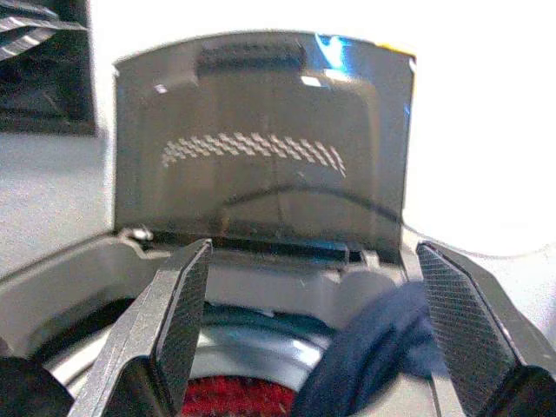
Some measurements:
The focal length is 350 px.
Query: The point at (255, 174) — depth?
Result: roughly 0.483 metres
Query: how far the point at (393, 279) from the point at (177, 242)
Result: roughly 0.305 metres
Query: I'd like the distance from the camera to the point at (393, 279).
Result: roughly 0.402 metres
